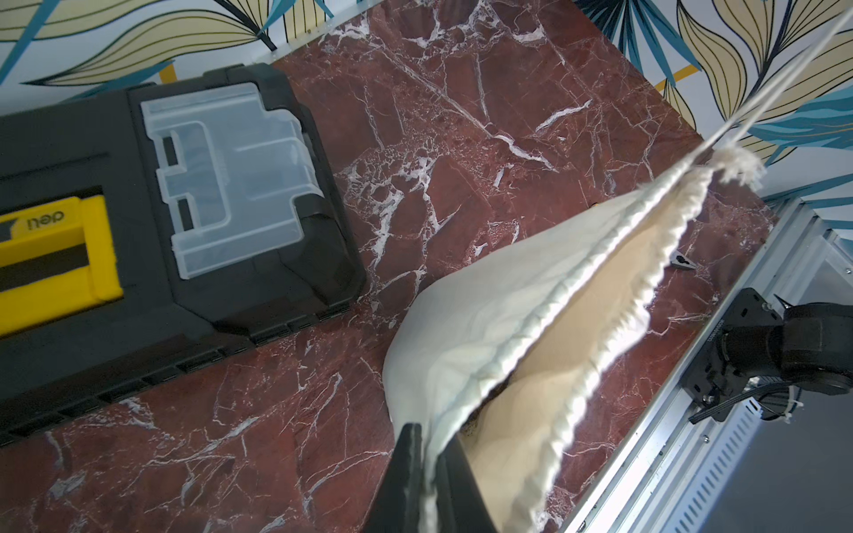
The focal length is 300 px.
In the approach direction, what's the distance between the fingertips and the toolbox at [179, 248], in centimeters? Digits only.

12.1

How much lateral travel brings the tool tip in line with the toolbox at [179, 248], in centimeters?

left by 16.5

